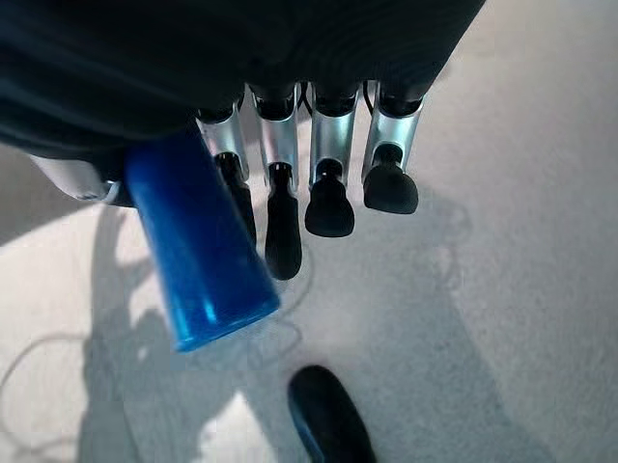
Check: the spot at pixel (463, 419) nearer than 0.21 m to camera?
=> no
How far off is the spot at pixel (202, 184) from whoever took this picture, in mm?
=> 77 mm
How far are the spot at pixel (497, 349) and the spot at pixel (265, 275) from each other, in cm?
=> 50.6 cm
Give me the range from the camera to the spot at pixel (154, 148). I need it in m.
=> 0.074 m
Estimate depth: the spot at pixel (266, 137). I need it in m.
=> 0.135 m
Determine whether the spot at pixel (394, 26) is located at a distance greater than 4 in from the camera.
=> no
